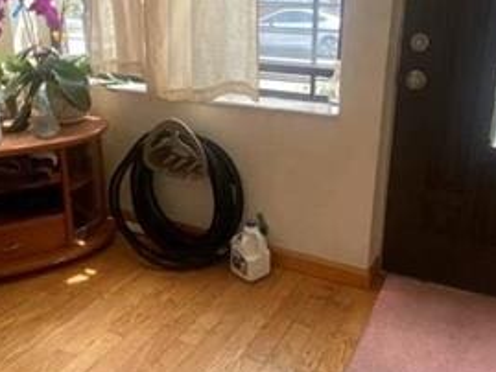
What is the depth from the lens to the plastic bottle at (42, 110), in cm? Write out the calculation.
Opposite edges: (39, 85), (54, 135)
Physical span across the view ~ 21.5 cm
Span in pixels = sqrt((54 - 39)**2 + (135 - 85)**2) = 52 px
Focal length ~ 580 px
Distance from the camera = focal length * physical span / span in pixels = 580 * 21.5 / 52 = 239.8 cm
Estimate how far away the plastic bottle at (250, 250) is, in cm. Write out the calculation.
Opposite edges: (256, 217), (256, 283)
Physical span across the view ~ 27.1 cm
Span in pixels = 283 - 217 = 66 px
Distance from the camera = focal length * physical span / span in pixels = 580 * 27.1 / 66 = 238.2 cm
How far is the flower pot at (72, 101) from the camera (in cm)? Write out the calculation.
Opposite edges: (50, 101), (91, 101)
Physical span across the view ~ 17.5 cm
Span in pixels = 91 - 50 = 41 px
Distance from the camera = focal length * physical span / span in pixels = 580 * 17.5 / 41 = 247.6 cm
